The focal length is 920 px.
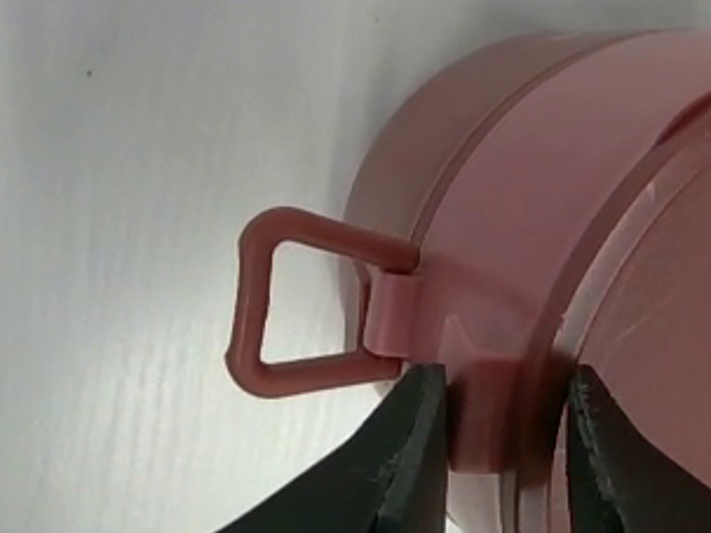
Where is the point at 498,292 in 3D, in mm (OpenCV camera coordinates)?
(24, 4, 149)

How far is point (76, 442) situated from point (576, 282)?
208 mm

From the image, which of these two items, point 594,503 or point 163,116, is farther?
point 163,116

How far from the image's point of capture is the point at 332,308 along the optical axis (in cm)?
30.4

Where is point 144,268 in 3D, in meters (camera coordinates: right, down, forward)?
(-0.062, 0.001, 0.289)

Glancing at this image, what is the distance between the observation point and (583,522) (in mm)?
119

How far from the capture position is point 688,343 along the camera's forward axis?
15.3cm

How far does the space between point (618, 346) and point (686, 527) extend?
72mm

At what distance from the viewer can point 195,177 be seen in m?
0.286

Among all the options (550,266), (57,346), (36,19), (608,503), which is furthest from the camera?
(57,346)

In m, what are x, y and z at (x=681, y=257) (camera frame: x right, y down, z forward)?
(0.054, -0.002, 0.146)

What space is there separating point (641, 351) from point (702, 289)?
0.015 m

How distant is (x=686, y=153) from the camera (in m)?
0.133

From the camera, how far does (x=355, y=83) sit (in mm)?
288

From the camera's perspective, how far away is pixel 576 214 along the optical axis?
0.139 metres

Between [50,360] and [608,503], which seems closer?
[608,503]

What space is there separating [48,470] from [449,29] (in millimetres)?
185

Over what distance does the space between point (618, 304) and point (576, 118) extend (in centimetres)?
3.5

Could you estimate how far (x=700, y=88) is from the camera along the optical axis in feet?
0.462

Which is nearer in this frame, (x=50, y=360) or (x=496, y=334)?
(x=496, y=334)

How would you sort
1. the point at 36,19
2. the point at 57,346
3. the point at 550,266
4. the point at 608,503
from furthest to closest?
the point at 57,346 → the point at 36,19 → the point at 550,266 → the point at 608,503

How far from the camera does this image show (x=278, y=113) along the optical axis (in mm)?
286

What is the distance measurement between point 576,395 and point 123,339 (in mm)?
194
